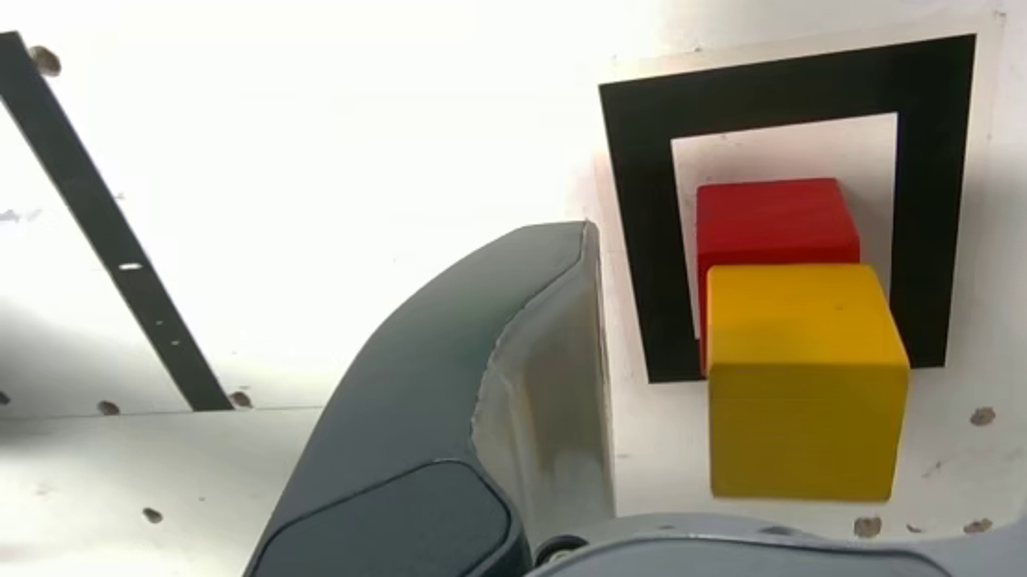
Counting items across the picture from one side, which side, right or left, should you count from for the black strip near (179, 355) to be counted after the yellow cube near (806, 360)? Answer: right
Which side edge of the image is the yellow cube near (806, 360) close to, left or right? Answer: right
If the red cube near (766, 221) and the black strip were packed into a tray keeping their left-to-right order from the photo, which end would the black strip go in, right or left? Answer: left
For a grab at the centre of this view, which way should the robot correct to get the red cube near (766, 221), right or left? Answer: right
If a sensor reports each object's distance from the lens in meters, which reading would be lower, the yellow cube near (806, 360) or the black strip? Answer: the yellow cube
